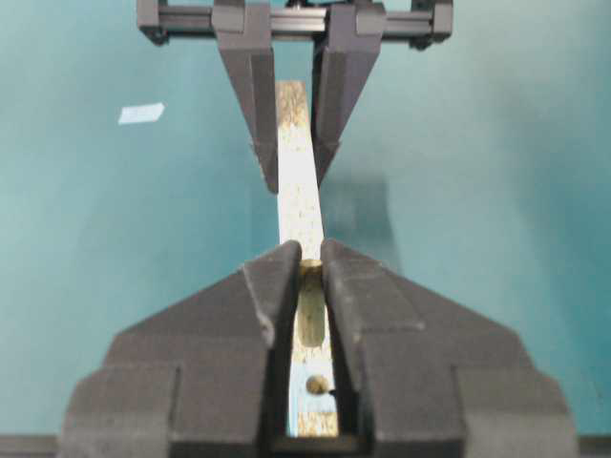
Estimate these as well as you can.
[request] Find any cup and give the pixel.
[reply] I don't see the cup anywhere in the frame.
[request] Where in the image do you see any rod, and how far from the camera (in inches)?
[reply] (312, 309), 6 in
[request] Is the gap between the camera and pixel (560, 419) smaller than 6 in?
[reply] yes
